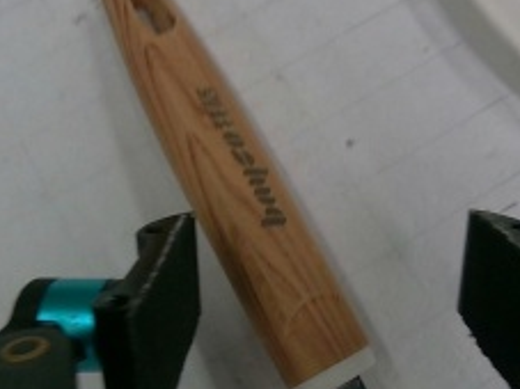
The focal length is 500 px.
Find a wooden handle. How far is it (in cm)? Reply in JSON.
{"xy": [285, 282], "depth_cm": 10.3}
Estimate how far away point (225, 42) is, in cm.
14.1
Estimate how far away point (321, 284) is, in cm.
10.5
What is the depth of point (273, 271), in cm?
10.4
